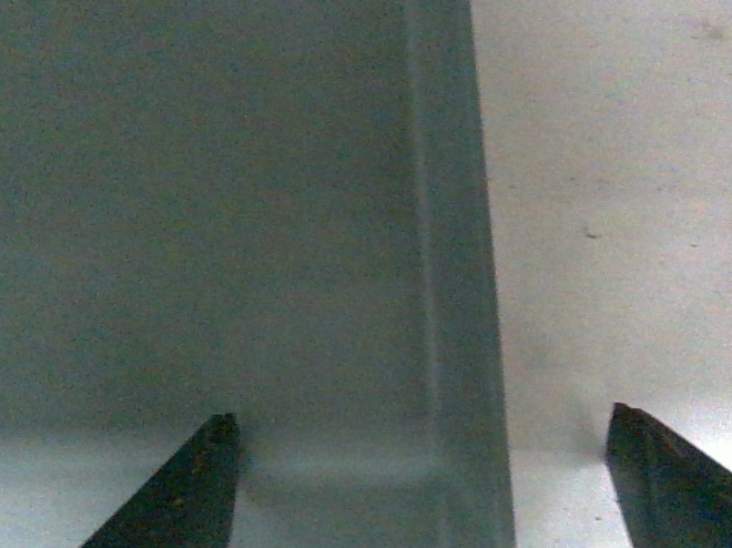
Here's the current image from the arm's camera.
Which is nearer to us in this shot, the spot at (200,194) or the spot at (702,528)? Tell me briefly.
The spot at (702,528).

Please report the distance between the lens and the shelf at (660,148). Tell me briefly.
11.2 cm.

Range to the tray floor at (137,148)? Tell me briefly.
It's about 11.2 cm away.

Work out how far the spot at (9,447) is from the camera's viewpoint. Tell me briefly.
Its depth is about 10.2 cm.

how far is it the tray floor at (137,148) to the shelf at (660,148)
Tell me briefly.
Looks like 9.4 cm.

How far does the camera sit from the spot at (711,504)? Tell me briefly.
That's 7.6 cm.

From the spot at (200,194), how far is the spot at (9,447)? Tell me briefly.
The distance is about 5.3 cm.

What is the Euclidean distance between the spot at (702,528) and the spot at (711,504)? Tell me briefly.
About 0.4 cm, straight-line.

